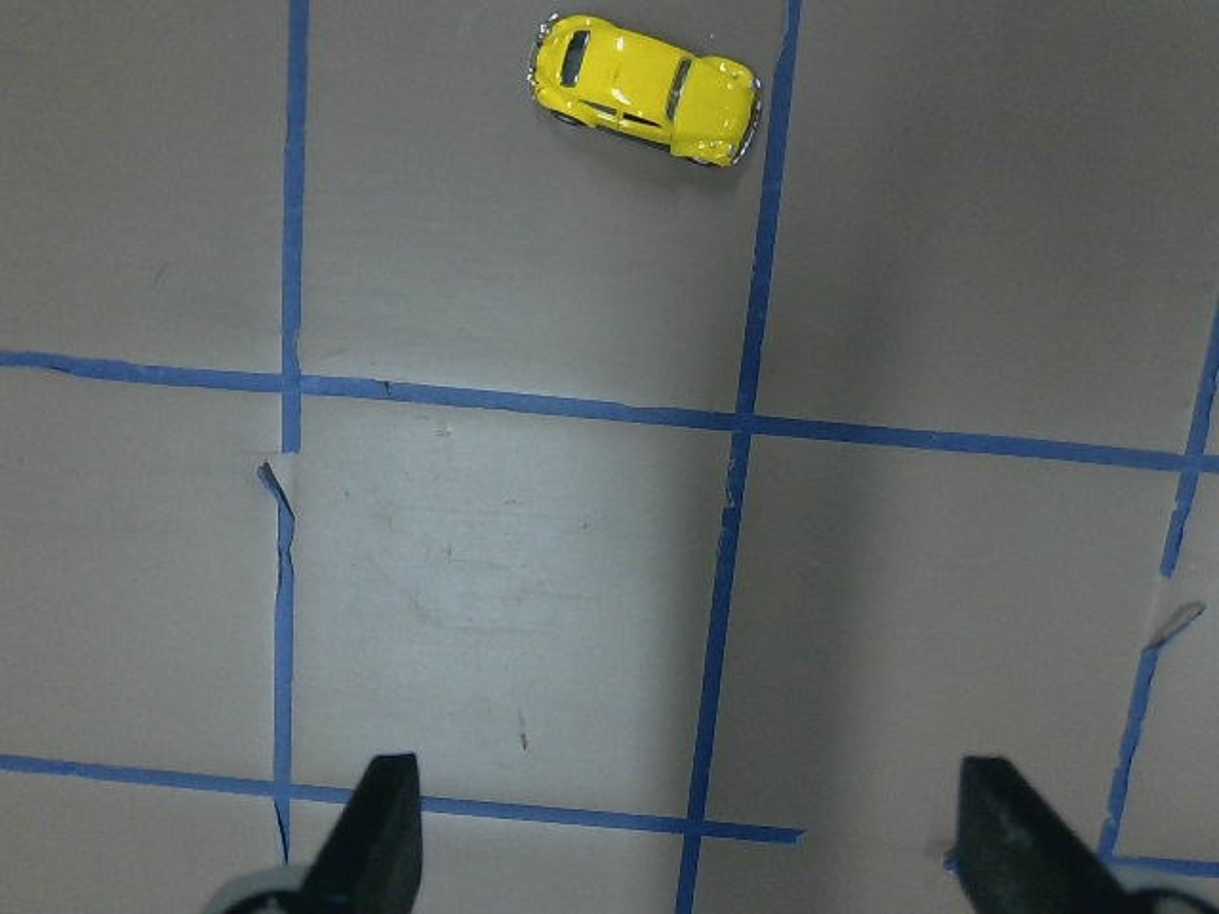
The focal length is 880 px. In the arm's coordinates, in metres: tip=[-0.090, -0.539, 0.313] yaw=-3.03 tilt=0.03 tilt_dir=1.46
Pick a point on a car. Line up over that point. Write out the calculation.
Car: at (599, 75)
Where the gripper would land: (645, 483)
Offset right in the image: about -0.019 m
Offset up in the image: about 0.200 m
Image right, in the arm's axes = (cos(yaw), sin(yaw)) = (cos(-3.03), sin(-3.03)) = (-0.994, -0.111)
Image up, in the arm's axes = (-sin(yaw), cos(yaw)) = (0.111, -0.994)
Move = offset right * image right + offset up * image up = -0.019 * (-0.994, -0.111) + 0.200 * (0.111, -0.994) = (0.041, -0.197) m
New position = tip + move = (-0.090, -0.539) + (0.041, -0.197) = (-0.049, -0.736) m
Distance to move = sqrt(0.041^2 + (-0.197)^2) = 0.201 m
Lined up to begin with (within 0.02 m)? 0.201 >= 0.02, so no
